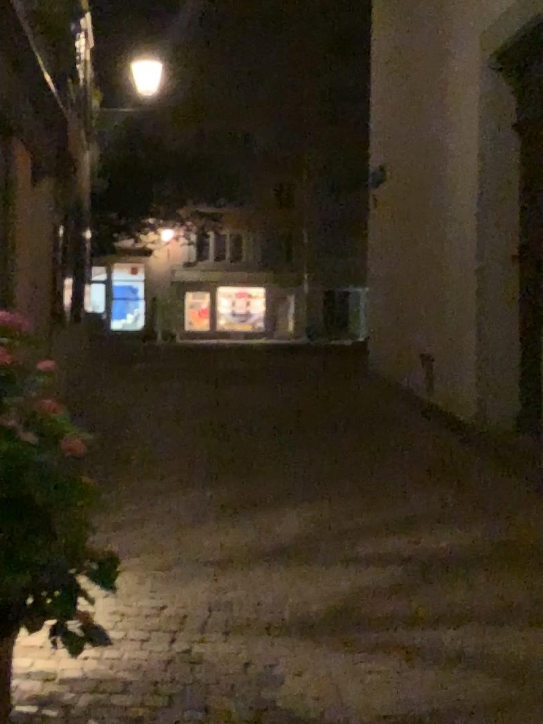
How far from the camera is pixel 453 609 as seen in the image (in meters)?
4.63

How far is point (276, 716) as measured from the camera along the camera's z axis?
141 inches

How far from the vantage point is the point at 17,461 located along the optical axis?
3.06 metres

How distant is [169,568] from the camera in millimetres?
5071

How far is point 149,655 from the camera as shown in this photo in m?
4.04

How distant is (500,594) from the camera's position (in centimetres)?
482
